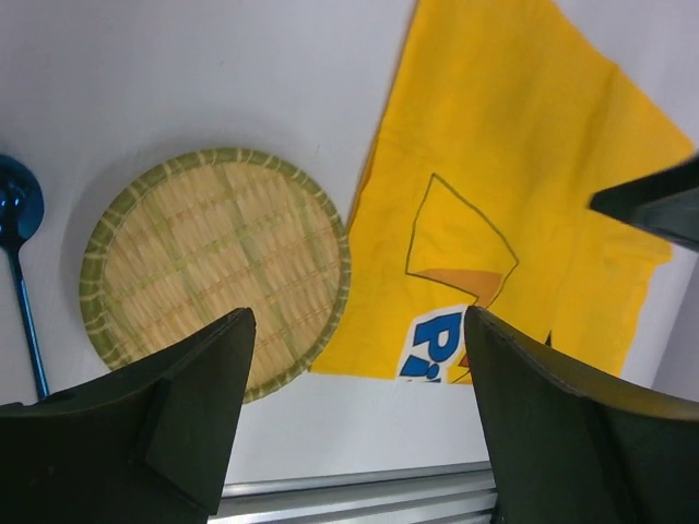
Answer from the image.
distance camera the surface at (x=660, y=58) about 52.5 centimetres
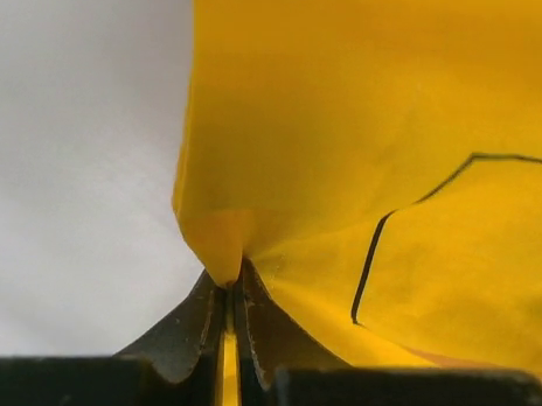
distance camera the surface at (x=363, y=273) about 14.9 centimetres
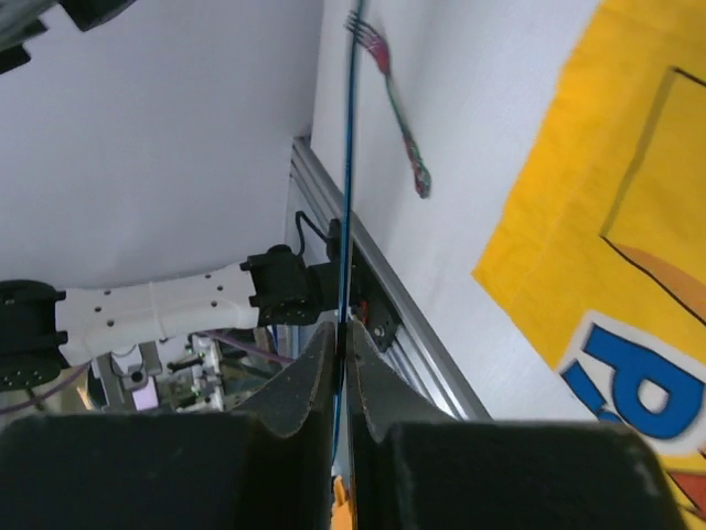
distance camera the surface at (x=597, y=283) about 25.4 centimetres
